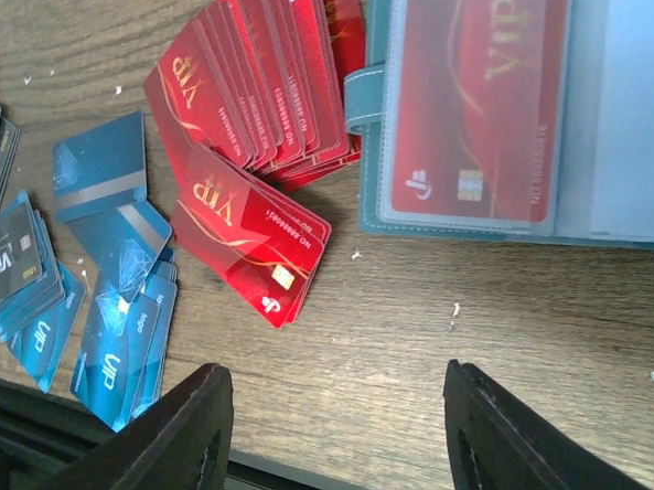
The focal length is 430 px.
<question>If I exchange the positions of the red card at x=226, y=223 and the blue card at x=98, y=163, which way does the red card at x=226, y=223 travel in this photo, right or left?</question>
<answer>Left.</answer>
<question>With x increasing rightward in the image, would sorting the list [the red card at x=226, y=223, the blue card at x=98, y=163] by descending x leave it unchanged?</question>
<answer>Yes.</answer>
